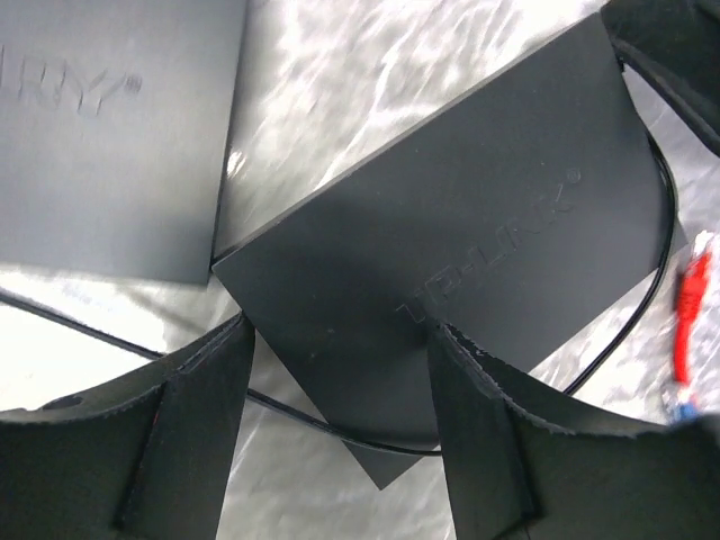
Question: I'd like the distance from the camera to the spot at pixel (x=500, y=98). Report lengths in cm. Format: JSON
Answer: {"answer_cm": 15.2}

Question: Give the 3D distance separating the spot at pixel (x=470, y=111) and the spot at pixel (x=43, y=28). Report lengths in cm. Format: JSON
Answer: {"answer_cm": 13.3}

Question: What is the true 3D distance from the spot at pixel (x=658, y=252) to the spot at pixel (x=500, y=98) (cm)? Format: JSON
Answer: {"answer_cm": 9.5}

